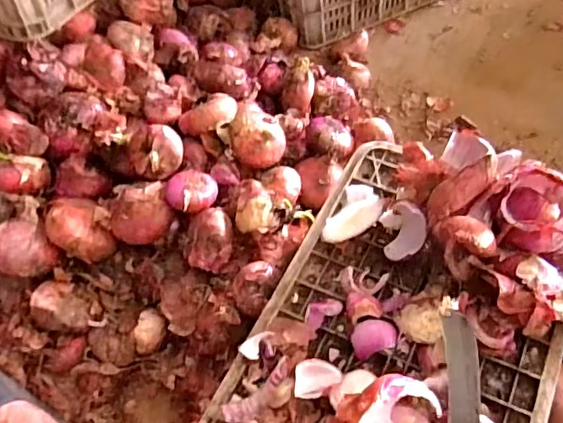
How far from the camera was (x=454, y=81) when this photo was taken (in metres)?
1.213

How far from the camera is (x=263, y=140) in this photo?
0.984 metres

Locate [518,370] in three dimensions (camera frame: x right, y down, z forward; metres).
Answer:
(0.269, 0.180, 0.567)

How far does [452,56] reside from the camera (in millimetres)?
1257

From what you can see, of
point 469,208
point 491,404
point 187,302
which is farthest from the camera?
point 187,302

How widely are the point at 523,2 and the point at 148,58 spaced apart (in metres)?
0.955

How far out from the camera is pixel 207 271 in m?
0.912

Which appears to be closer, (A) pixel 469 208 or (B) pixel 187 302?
(A) pixel 469 208

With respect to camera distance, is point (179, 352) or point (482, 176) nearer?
point (482, 176)

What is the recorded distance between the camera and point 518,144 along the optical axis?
3.535 ft

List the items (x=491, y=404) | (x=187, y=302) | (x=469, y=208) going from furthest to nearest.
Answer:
(x=187, y=302)
(x=469, y=208)
(x=491, y=404)

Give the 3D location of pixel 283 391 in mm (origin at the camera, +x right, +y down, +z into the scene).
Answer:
(6, 200, 598)

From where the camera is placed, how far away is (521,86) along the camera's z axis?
3.904 ft

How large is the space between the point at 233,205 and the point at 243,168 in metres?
0.131

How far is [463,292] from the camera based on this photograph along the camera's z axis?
1.929 ft

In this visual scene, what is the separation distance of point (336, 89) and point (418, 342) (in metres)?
0.667

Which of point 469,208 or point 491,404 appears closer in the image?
point 491,404

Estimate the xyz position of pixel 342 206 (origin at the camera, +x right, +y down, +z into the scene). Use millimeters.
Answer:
(87, -6, 723)

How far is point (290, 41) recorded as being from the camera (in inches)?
50.89

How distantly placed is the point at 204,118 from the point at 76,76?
0.229 meters

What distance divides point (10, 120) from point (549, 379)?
36.03 inches

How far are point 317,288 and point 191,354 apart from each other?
324mm

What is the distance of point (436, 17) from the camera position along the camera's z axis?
4.389 ft
